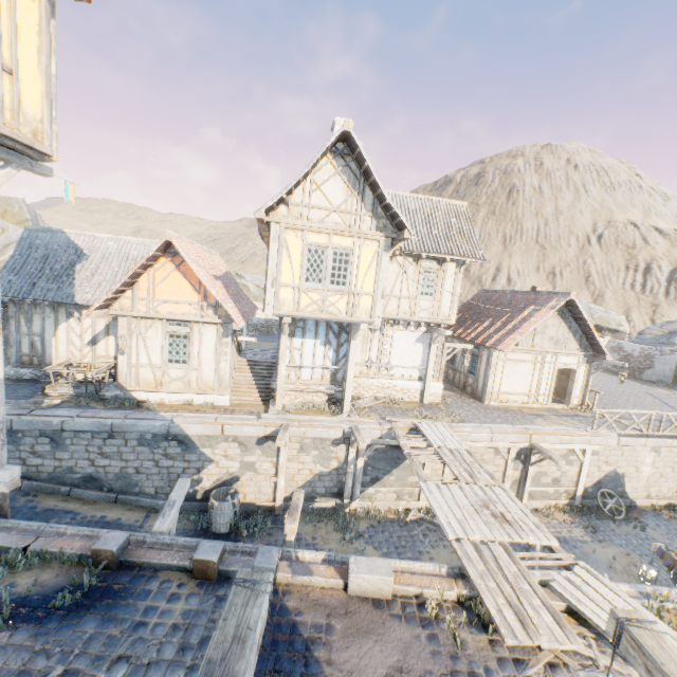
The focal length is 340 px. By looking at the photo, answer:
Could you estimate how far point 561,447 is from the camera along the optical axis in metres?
14.2

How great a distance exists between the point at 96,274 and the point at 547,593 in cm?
1845

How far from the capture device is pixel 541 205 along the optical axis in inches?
2822

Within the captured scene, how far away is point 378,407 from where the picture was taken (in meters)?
15.2

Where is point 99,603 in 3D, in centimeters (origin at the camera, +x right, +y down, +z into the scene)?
(-362, 402, 514)

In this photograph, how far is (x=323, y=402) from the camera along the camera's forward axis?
1439 centimetres

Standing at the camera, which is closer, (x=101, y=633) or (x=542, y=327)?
(x=101, y=633)

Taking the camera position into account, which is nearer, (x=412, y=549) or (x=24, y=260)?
(x=412, y=549)

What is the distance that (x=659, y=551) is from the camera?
814cm

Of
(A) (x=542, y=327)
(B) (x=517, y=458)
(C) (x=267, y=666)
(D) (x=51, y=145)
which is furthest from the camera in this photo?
(A) (x=542, y=327)

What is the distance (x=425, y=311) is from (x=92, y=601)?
1411 cm

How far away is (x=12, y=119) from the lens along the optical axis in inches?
220

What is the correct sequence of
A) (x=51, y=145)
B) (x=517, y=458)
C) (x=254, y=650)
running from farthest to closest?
(x=517, y=458) → (x=51, y=145) → (x=254, y=650)

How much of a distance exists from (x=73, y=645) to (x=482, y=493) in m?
8.39

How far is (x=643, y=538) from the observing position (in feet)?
43.3

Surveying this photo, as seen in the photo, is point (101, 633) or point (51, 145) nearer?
point (101, 633)

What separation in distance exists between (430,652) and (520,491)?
11371 millimetres

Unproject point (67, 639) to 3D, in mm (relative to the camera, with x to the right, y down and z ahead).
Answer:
(-3688, 4091, 4602)

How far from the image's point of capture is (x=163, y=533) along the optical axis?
21.6 feet

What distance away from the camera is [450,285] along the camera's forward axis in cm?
1567

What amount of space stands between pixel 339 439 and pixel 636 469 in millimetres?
13724

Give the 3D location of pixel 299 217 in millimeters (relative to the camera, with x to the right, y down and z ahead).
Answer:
(-1264, -3967, 11086)

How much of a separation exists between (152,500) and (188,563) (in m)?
7.31
